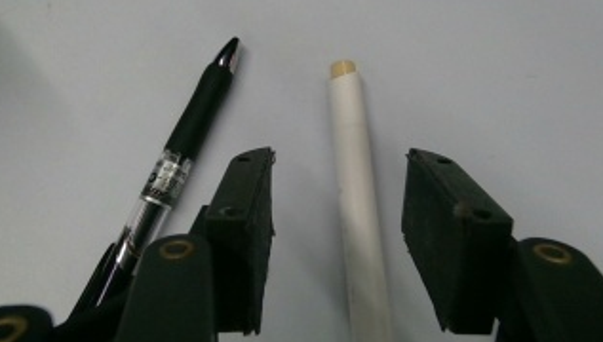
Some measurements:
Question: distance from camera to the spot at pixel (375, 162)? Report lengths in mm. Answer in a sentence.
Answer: The depth is 159 millimetres.

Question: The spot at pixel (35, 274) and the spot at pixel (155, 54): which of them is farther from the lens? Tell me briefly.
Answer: The spot at pixel (155, 54), I'd say.

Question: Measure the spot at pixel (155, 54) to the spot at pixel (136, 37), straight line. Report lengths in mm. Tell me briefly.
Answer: Approximately 13 millimetres.

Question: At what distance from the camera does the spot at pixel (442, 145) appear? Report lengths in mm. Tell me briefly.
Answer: Estimated at 161 millimetres.

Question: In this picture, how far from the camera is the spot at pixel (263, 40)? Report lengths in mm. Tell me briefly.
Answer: Approximately 174 millimetres.

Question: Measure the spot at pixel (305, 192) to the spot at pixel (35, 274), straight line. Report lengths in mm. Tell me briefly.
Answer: Around 99 millimetres.

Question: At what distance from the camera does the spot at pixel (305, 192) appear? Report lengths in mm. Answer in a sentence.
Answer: The depth is 155 millimetres.

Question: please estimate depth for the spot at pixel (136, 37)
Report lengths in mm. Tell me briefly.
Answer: About 174 millimetres from the camera.

